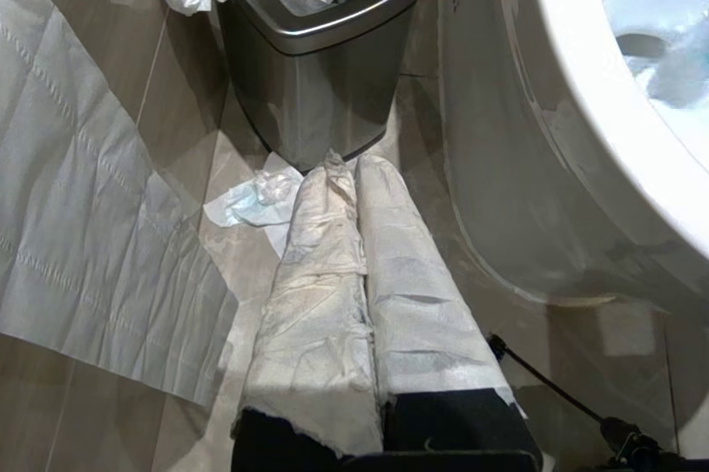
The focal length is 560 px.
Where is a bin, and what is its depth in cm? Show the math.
Location: (322, 61)
Edge pixels: (223, 33), (412, 13)
Span in the image = sqrt((412 - 223)**2 + (33 - 13)**2) = 190 px
Actual span ~ 21.1 cm
Depth = focal length * actual span / span in the image = 560 * 21.1 / 190 = 62.2 cm
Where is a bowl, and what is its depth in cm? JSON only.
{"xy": [557, 43], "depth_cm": 37.7}
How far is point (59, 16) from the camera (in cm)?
19.1
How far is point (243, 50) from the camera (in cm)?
64.4
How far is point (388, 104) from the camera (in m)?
0.763
